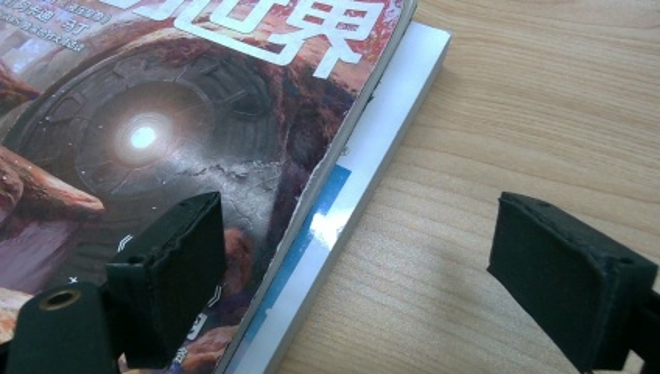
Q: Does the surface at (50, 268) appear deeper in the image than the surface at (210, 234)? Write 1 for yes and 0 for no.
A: 1
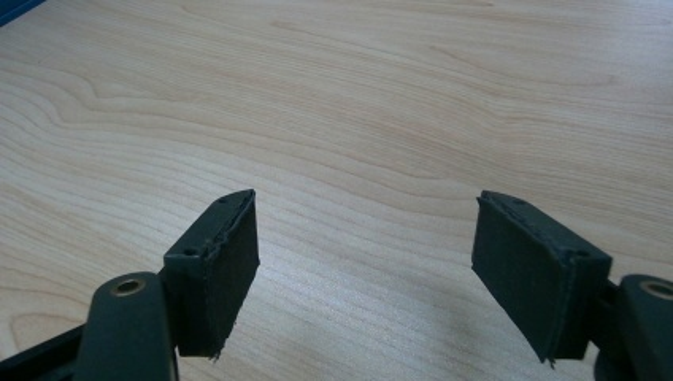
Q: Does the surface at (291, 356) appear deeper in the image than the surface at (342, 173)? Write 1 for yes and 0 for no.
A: 0
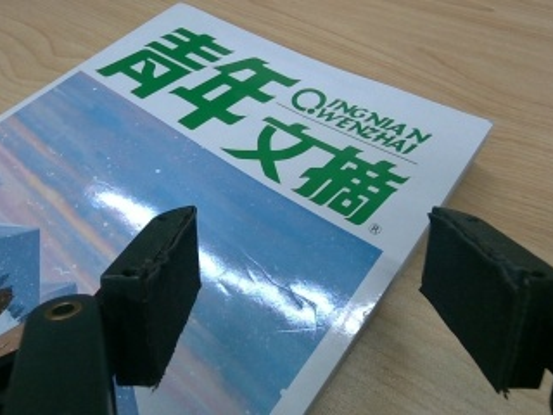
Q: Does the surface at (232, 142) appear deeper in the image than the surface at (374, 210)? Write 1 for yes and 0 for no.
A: 1
